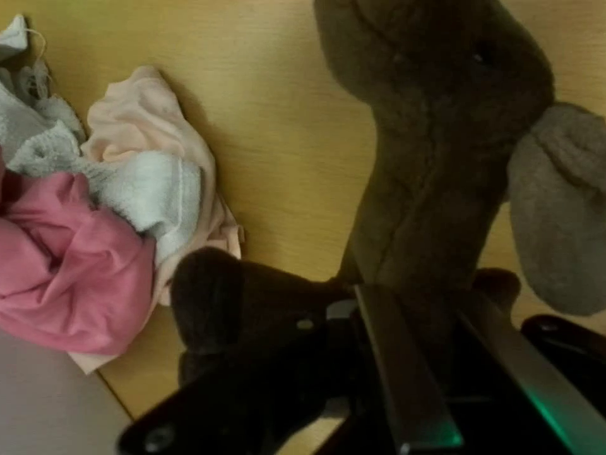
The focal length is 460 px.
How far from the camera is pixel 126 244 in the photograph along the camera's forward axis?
0.311 meters

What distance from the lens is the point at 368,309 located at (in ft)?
0.382

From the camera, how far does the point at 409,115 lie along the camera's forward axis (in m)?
0.120

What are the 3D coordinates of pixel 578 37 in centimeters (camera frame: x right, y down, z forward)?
(15.1, -10.4, 25.2)

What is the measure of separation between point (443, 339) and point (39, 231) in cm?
28.0

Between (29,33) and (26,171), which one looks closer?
(26,171)

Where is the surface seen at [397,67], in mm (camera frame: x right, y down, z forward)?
(23, -40, 115)

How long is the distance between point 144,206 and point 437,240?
0.770 feet

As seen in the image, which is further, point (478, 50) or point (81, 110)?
point (81, 110)

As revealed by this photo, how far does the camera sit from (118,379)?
43.5 centimetres

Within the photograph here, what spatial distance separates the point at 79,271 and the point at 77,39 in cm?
22.1

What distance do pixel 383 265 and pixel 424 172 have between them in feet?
0.096

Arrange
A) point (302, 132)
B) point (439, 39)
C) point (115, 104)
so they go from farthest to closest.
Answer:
point (115, 104) > point (302, 132) > point (439, 39)

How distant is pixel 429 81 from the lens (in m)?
0.115

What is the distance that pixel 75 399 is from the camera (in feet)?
1.334

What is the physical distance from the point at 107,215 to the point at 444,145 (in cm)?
25.1

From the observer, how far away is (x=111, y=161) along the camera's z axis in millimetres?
365

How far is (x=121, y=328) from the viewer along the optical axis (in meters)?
0.346

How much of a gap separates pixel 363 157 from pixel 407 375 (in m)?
0.235

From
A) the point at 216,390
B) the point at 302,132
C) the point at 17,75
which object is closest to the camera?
the point at 216,390

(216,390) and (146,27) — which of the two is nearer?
(216,390)

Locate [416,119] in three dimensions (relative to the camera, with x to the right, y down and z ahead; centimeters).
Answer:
(3.0, -2.8, 12.0)

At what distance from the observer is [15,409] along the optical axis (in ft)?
1.207
